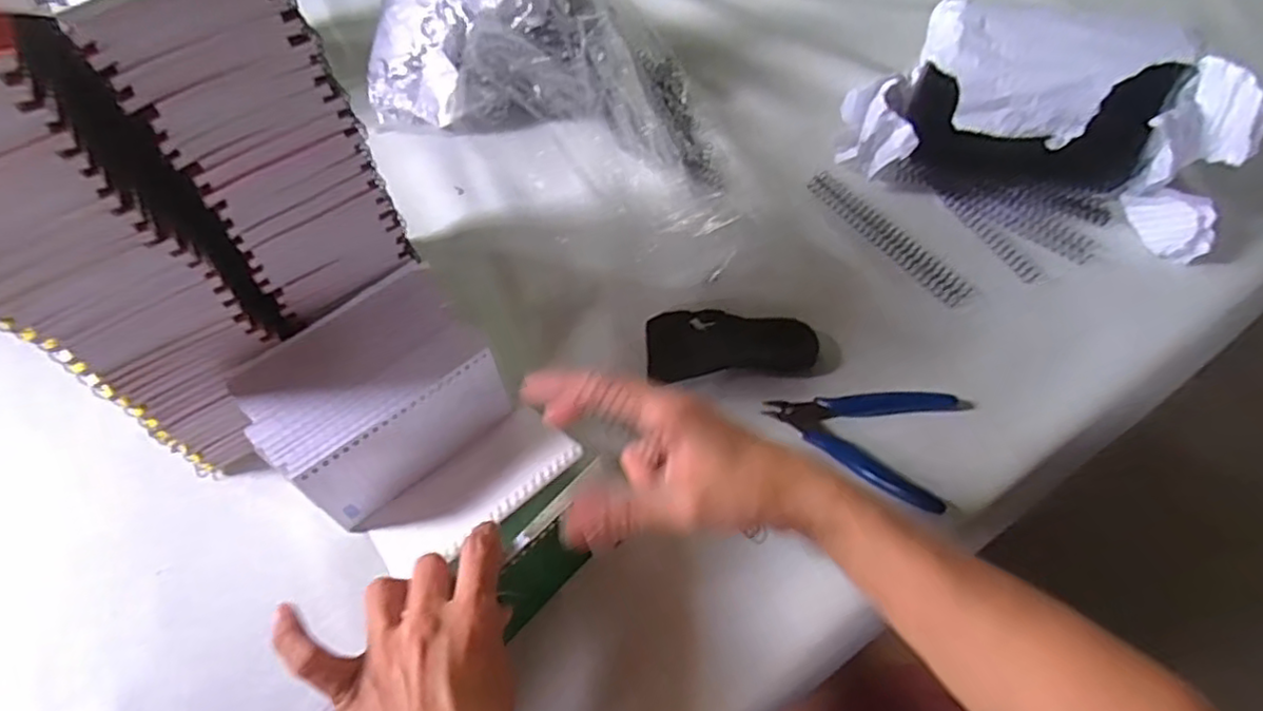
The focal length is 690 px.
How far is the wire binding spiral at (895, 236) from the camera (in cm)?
56.2
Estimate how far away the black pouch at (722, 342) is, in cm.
50.9
